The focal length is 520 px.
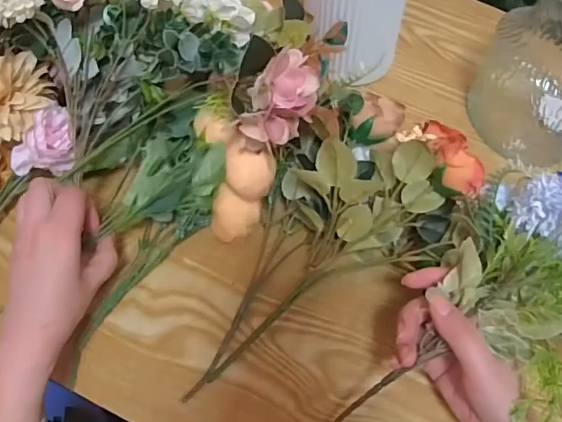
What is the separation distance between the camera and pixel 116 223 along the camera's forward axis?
413 millimetres

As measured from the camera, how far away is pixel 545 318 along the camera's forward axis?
11.94 inches

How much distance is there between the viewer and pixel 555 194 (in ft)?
1.052

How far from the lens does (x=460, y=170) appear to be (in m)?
0.367

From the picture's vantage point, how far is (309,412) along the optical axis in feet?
1.286

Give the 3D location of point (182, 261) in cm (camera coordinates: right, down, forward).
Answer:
(-8.7, 4.4, 45.3)

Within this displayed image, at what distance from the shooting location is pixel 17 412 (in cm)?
31.5

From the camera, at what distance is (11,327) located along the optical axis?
0.332m

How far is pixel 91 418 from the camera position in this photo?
372 mm

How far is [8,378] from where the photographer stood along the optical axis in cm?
32.0
